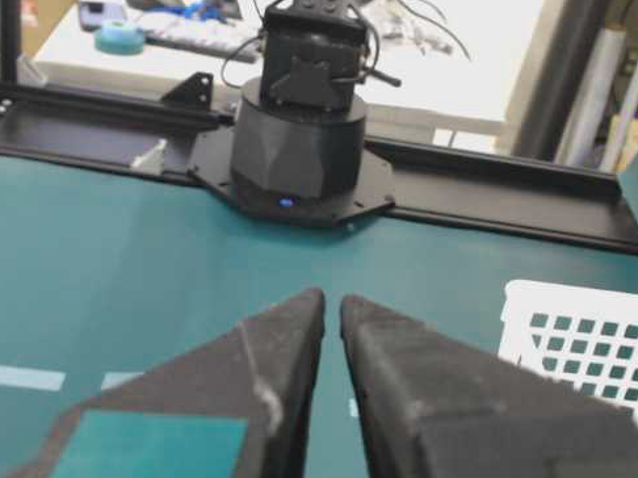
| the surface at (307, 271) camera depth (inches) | 29.1 |
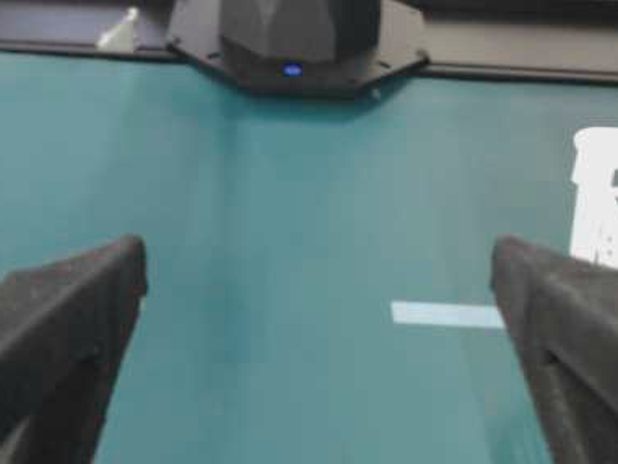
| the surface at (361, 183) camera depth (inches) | 27.4 |
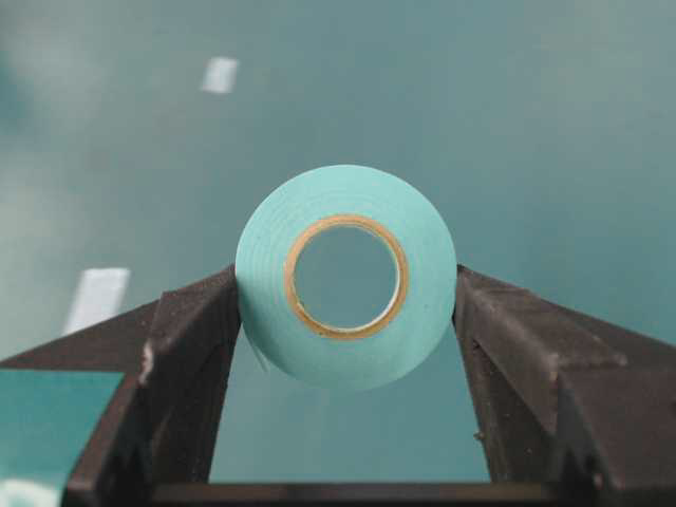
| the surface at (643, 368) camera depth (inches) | 3.6 |
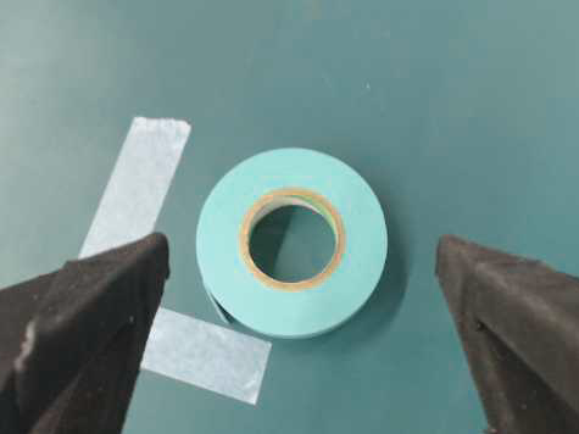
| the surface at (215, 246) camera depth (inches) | 8.7 |
